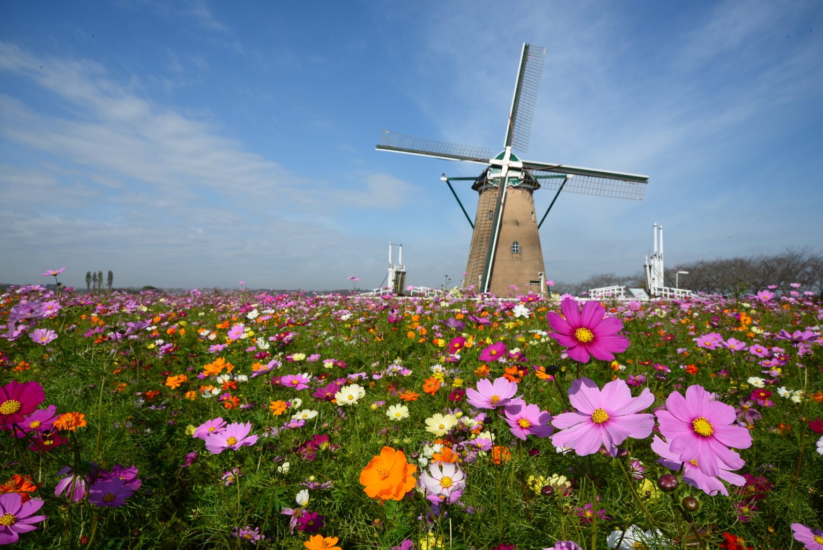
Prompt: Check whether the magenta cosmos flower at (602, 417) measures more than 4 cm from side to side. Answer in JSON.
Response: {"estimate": true}

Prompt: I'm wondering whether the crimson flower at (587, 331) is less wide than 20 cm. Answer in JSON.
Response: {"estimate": true}

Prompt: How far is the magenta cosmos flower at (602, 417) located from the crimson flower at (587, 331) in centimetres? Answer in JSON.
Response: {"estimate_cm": 6.8}

